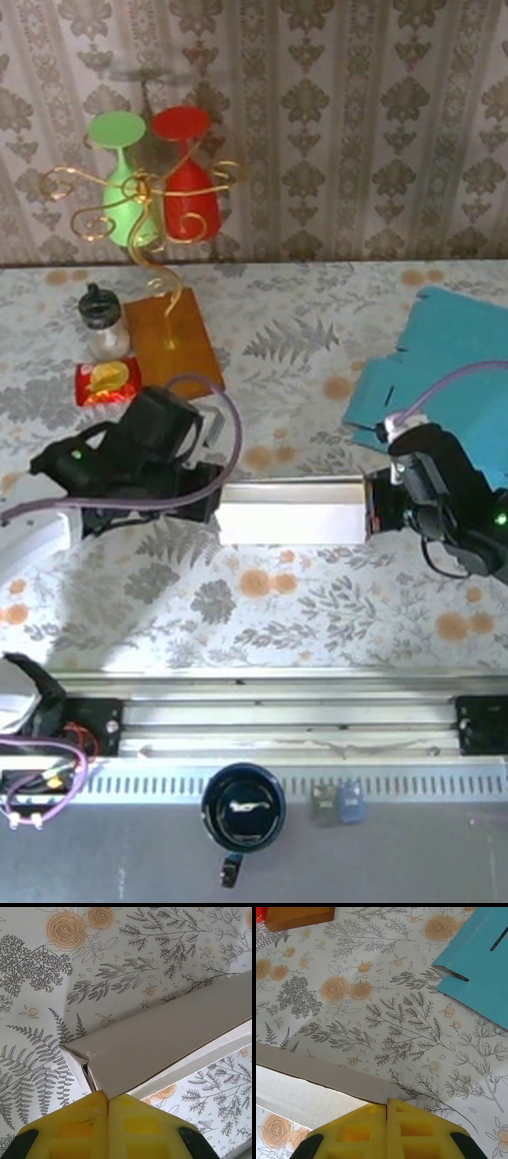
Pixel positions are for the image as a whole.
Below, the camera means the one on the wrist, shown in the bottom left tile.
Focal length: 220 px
how to center the jaws on the box seen at [177, 1038]? left or right, up or down, how much
[m] A rough figure will do. Number only. Positive means left and down.
Answer:
(-0.04, -0.01)
Would a 0.06 metres advance of the TCP along its approach vector fall short of the box seen at [177, 1038]? (yes/no)
Answer:
no
